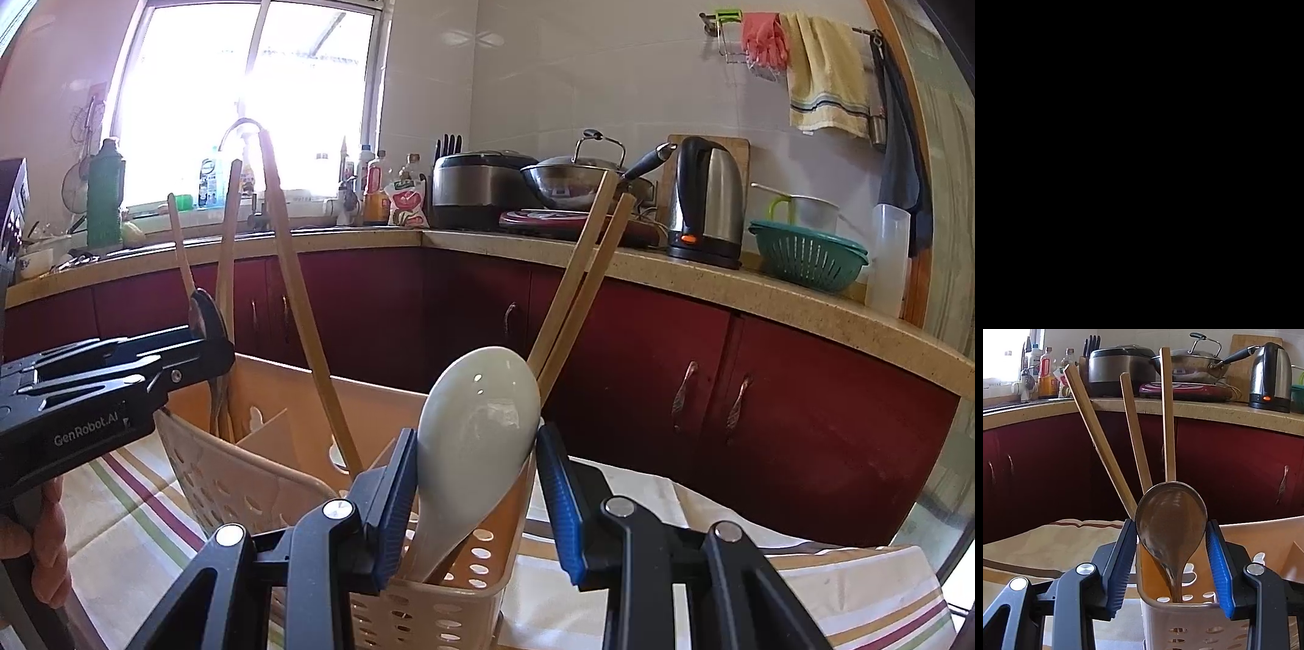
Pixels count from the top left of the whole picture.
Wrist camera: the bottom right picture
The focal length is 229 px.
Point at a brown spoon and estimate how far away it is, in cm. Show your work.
Pixel: (1172, 523)
Edge pixels: (1136, 527), (1197, 549)
Apparent size = √((1197 − 1136)² + (549 − 527)²) = 65 px
True size ≈ 3.3 cm
Depth = focal length × true size ÷ apparent size = 229 × 3.3 ÷ 65 = 11.6 cm
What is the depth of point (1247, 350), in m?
0.620
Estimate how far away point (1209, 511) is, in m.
0.672
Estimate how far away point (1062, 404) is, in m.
0.660
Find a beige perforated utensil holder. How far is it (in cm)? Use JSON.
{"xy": [1194, 646], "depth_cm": 10.1}
